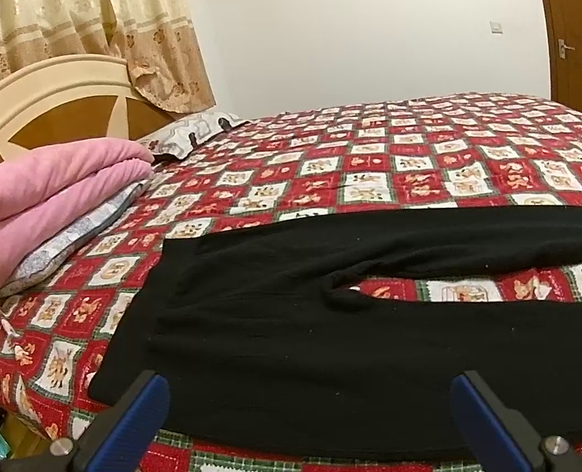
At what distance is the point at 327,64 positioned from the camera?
2.152 meters

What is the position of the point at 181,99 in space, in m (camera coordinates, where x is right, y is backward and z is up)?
(-0.565, -1.610, 0.722)

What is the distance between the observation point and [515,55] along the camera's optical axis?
1.824 metres

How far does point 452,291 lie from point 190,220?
0.441 meters

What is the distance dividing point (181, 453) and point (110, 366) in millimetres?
128

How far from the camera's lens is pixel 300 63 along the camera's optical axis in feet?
7.139

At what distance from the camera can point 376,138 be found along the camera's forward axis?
84.3 cm

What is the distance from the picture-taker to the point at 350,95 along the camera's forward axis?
2.231 meters

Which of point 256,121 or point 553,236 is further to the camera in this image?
point 256,121

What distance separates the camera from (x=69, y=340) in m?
0.371

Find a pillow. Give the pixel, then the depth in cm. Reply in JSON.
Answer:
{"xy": [190, 133], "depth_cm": 119.2}

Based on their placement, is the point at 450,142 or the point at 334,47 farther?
the point at 334,47

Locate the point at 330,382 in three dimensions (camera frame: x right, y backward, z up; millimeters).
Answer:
(31, -247, -115)

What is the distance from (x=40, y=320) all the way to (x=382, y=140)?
0.833 metres

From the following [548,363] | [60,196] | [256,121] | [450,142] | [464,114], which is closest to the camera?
[548,363]

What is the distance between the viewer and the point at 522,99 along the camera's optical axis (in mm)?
1160

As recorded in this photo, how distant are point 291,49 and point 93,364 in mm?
2334

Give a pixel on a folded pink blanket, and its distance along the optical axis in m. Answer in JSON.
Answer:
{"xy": [40, 208], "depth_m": 0.550}

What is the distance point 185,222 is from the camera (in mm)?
582
